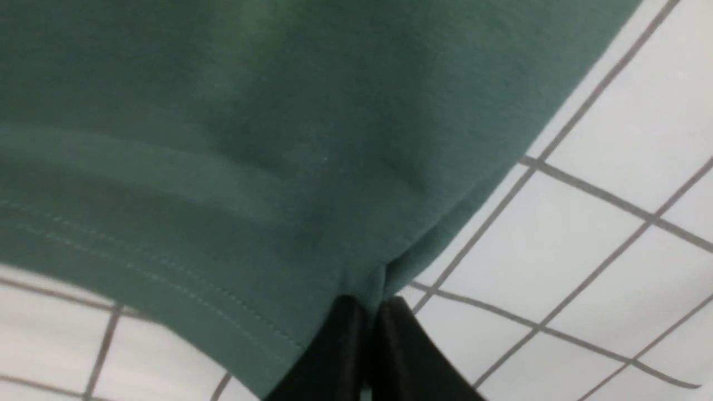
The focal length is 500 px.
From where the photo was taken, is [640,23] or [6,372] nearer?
[640,23]

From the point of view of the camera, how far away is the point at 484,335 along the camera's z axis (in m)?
0.177

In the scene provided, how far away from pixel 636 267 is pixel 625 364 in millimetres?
54

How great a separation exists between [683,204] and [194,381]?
0.167 m

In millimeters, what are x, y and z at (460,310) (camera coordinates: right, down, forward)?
(34, 35, 168)

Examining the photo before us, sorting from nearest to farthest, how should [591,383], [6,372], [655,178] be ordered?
[655,178]
[6,372]
[591,383]

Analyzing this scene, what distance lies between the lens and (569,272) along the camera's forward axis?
0.523ft

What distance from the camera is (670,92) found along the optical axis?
12.3 centimetres

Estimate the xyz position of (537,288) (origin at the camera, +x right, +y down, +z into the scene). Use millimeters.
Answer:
(58, 26, 163)

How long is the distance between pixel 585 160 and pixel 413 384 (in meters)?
0.086

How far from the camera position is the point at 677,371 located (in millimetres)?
199

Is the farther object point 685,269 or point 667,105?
point 685,269

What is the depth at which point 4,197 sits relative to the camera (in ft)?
0.466

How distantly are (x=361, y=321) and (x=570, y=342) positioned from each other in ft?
0.370

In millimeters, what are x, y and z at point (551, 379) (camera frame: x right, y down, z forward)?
(74, 67, 195)

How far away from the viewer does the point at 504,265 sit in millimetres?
156

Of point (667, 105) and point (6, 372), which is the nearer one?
point (667, 105)

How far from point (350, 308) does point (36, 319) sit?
0.108 metres

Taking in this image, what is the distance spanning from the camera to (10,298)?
0.147 m

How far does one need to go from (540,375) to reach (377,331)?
117 millimetres

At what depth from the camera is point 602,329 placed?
17.9 centimetres

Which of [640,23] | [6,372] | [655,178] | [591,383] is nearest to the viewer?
[640,23]

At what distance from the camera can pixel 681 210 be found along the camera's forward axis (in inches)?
5.80
